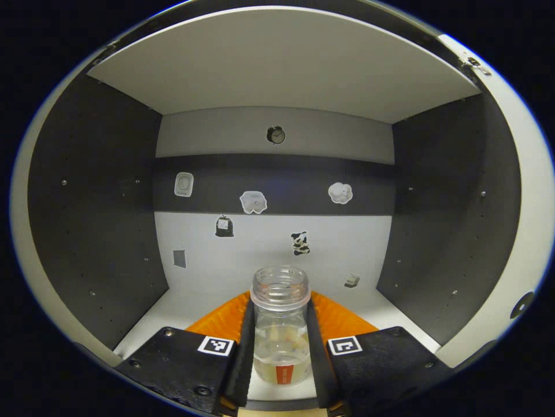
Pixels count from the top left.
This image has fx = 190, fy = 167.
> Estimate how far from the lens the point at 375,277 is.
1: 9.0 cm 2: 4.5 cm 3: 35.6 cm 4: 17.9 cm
3
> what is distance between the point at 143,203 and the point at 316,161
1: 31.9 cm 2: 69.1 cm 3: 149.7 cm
1
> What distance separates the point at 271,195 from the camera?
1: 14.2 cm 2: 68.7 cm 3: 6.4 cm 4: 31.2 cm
4
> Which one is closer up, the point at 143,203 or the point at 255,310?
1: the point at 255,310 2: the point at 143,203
1
